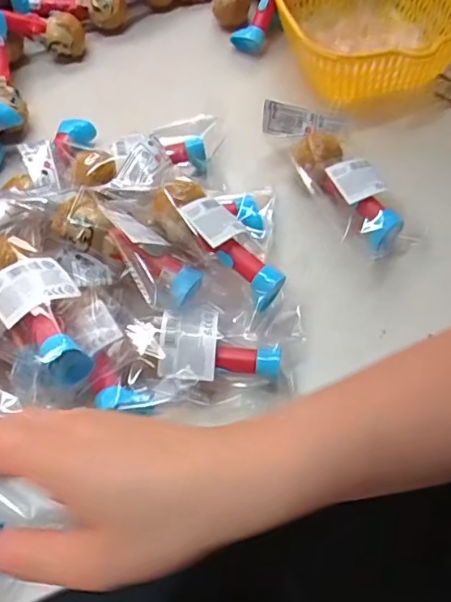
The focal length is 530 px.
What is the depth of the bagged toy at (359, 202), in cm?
46.5
